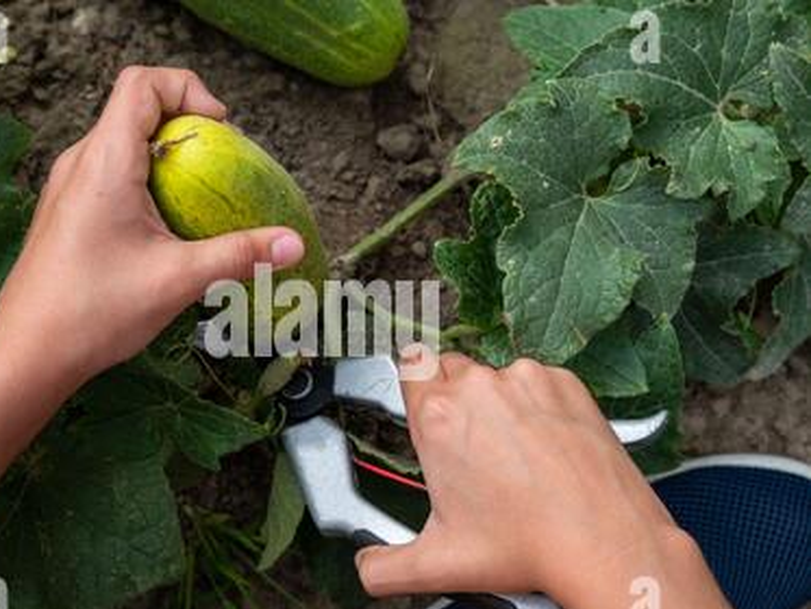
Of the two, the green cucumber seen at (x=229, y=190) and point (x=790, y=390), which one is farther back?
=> point (x=790, y=390)
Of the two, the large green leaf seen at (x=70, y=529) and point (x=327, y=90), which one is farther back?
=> point (x=327, y=90)
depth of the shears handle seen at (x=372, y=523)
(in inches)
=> 31.7 in
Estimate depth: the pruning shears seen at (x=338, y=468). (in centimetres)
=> 82.7 cm
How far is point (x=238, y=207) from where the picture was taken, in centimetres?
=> 76.1 cm
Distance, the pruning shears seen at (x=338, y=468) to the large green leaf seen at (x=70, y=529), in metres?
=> 0.119 m
